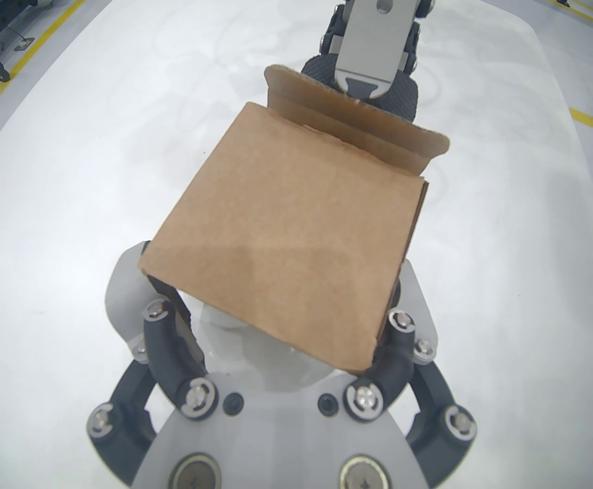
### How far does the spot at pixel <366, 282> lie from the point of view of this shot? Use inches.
About 3.0 inches

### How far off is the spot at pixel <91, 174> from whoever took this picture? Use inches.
About 6.6 inches

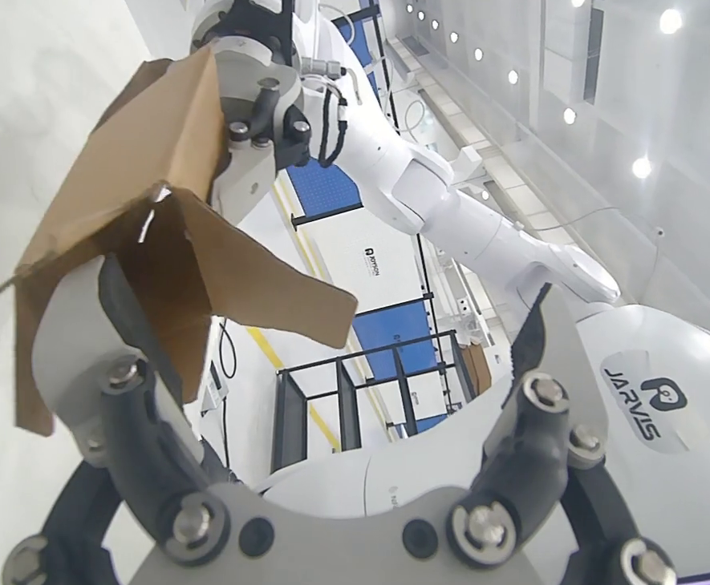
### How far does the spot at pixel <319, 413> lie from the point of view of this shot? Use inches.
About 112.6 inches

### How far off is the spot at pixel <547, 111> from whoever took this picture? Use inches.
About 194.3 inches

